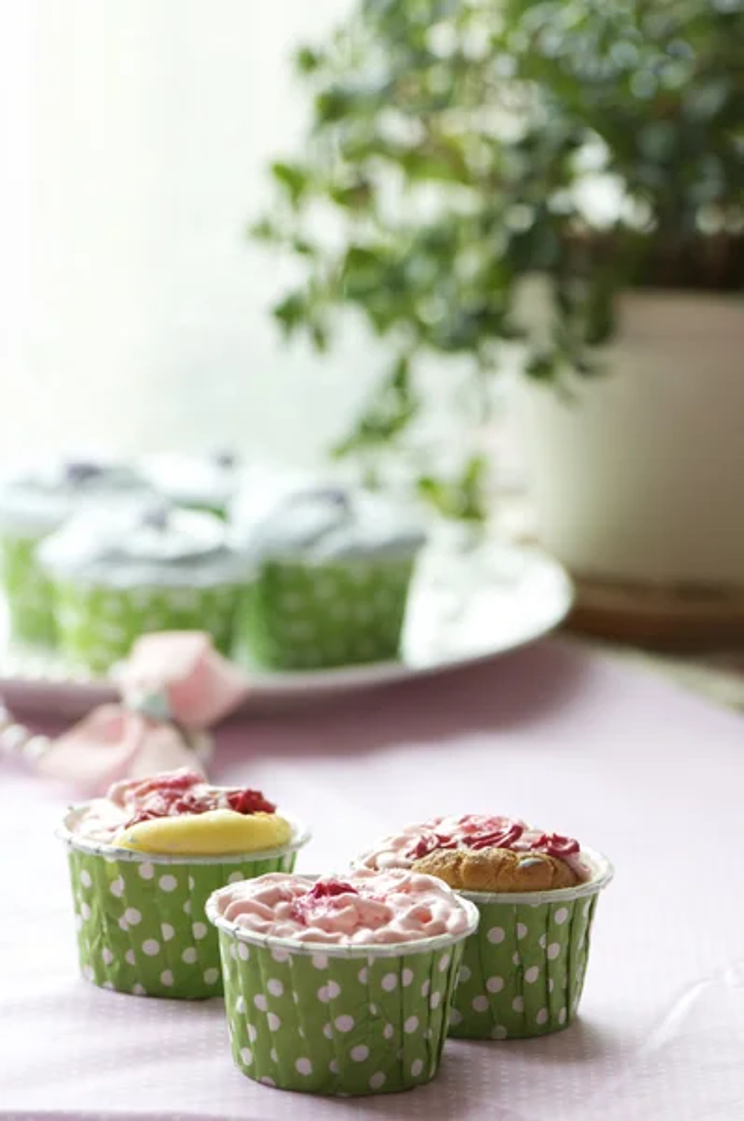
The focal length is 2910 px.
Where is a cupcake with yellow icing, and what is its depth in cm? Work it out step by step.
Pixel: (167, 877)
Edge pixels: (90, 979), (232, 787)
Apparent span = √((232 − 90)² + (979 − 787)²) = 239 px
Actual span ≈ 6.3 cm
Depth = focal length × actual span / apparent span = 2910 × 6.3 / 239 = 76.7 cm
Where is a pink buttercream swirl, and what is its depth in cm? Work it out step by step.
Pixel: (344, 907)
Edge pixels: (217, 905), (466, 912)
Apparent span = √((466 − 217)² + (912 − 905)²) = 249 px
Actual span ≈ 6.1 cm
Depth = focal length × actual span / apparent span = 2910 × 6.1 / 249 = 71.3 cm
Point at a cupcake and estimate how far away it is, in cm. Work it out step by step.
Pixel: (341, 978)
Edge pixels: (225, 989), (458, 966)
Apparent span = √((458 − 225)² + (989 − 966)²) = 234 px
Actual span ≈ 5.7 cm
Depth = focal length × actual span / apparent span = 2910 × 5.7 / 234 = 70.9 cm
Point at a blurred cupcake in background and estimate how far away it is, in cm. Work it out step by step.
Pixel: (141, 580)
Edge pixels: (53, 591), (245, 563)
Apparent span = √((245 − 53)² + (591 − 563)²) = 194 px
Actual span ≈ 7.4 cm
Depth = focal length × actual span / apparent span = 2910 × 7.4 / 194 = 111.0 cm
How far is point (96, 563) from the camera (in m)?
1.10
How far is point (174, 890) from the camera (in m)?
0.77
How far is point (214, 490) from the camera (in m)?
1.22
